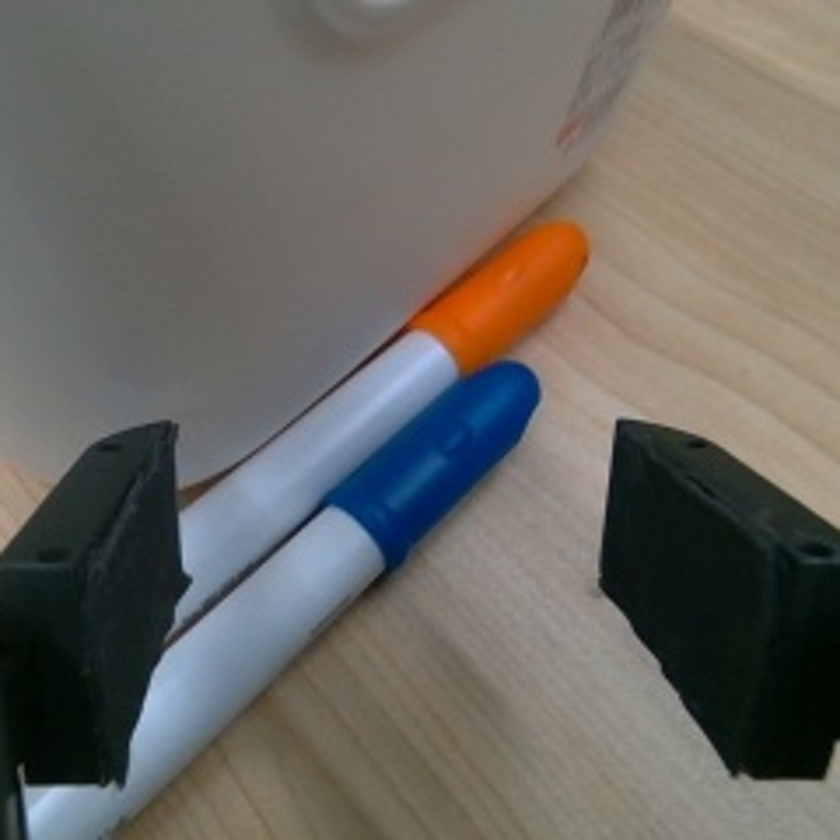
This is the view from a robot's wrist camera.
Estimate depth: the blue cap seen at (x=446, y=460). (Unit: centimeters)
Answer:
13
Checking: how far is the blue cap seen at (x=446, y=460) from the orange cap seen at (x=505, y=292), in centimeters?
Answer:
4
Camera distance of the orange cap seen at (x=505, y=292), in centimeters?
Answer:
15
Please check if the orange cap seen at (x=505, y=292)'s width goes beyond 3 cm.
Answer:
nope
